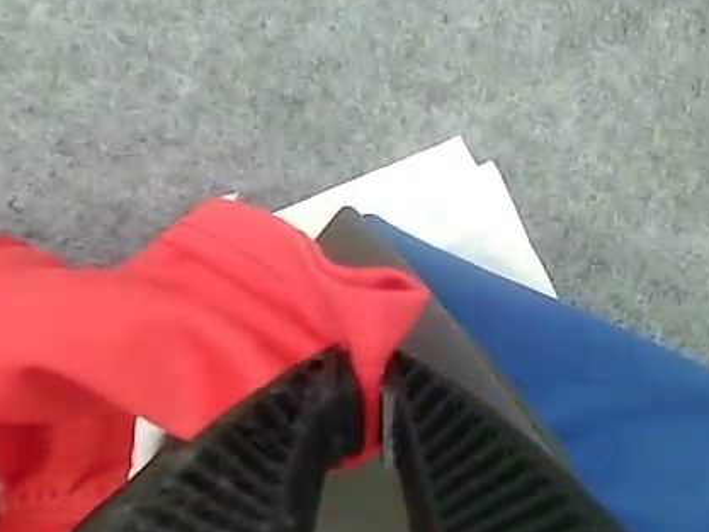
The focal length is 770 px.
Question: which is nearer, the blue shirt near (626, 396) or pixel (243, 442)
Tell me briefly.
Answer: Pixel (243, 442), I think.

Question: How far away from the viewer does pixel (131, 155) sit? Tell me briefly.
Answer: Roughly 21.2 cm.

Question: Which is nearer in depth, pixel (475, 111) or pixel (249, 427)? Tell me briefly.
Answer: Pixel (249, 427) is closer to the camera.

